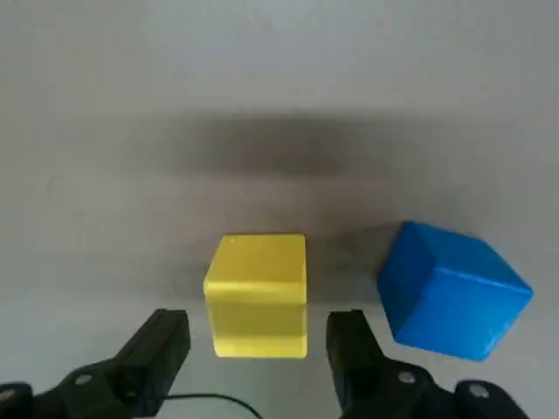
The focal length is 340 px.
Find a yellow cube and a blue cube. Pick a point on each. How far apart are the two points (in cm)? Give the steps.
Yellow cube: at (260, 298), depth ≈ 15.6 cm
Blue cube: at (450, 292), depth ≈ 15.3 cm
Difference across the image ≈ 8.6 cm
Depth difference = 15.6 − 15.3 = 0.3 cm
Distance = √(difference across the image² + depth difference²) = √(8.6² + 0.3²) = 8.6 cm
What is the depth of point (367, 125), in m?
0.170
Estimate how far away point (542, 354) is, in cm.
22.9
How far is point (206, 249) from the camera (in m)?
0.206
